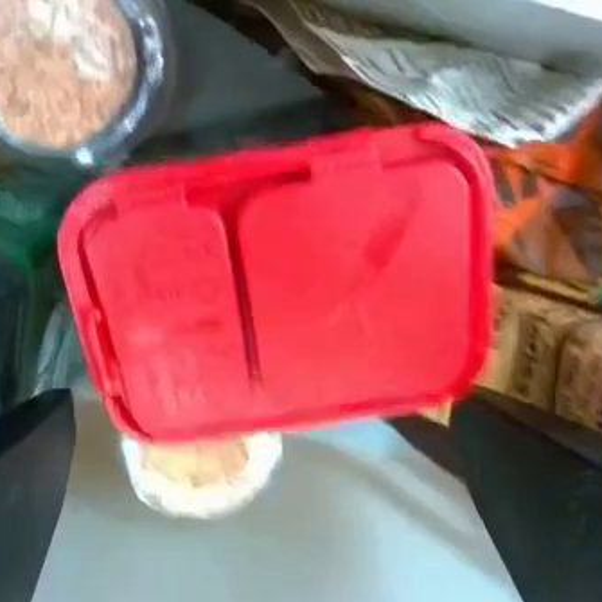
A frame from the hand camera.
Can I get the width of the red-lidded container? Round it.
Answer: 2 in
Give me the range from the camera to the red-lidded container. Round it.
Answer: 4 in
